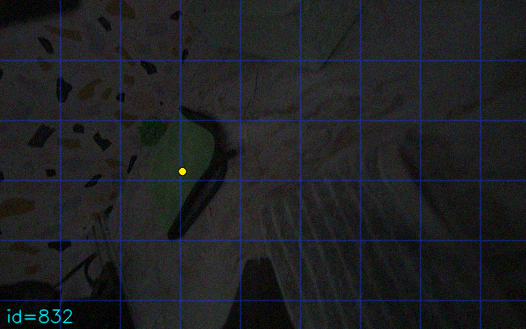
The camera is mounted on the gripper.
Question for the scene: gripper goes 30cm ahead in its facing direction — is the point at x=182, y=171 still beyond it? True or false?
False
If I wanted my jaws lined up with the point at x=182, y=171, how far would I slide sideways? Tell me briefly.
From here, 12.2cm left.
